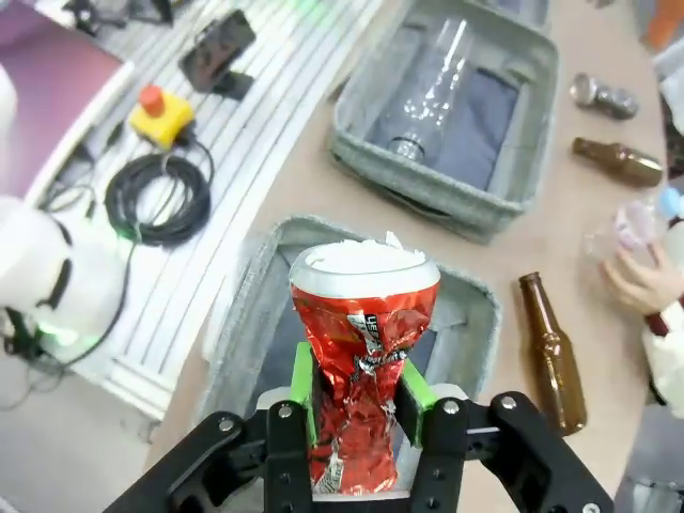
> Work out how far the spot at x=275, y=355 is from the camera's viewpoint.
roughly 37.6 cm
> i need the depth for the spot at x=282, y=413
roughly 10.3 cm
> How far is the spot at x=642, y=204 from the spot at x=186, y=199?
roughly 60.5 cm
